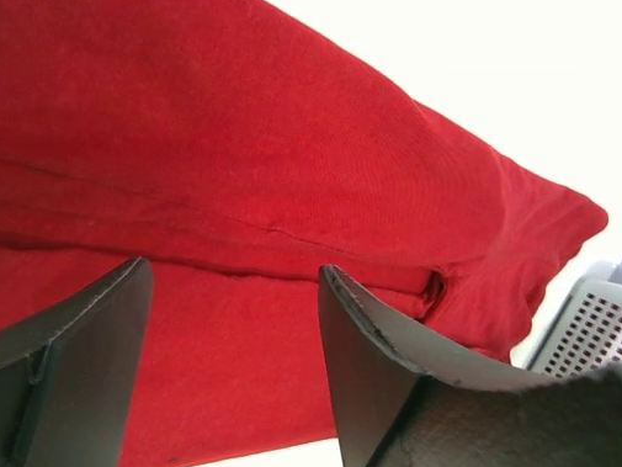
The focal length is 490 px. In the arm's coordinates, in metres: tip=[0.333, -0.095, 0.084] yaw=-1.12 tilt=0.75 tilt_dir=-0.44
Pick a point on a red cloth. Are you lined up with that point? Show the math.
Red cloth: pixel (83, 102)
Spot straight below the gripper: (149, 207)
Error right in the picture ~ -0.021 m
Error up in the picture ~ 0.046 m
Picture right, in the arm's axes = (cos(yaw), sin(yaw)) = (cos(-1.12), sin(-1.12)) = (0.436, -0.900)
Picture up, in the arm's axes = (-sin(yaw), cos(yaw)) = (0.900, 0.436)
Move = error right * picture right + error up * picture up = -0.021 * (0.436, -0.900) + 0.046 * (0.900, 0.436) = (0.032, 0.039) m
Goal = tip + move = (0.333, -0.095) + (0.032, 0.039) = (0.365, -0.056) m
Distance to move = sqrt(0.032**2 + 0.039**2) = 0.050 m
Lined up (within 0.02 m)? 0.050 >= 0.02, so no
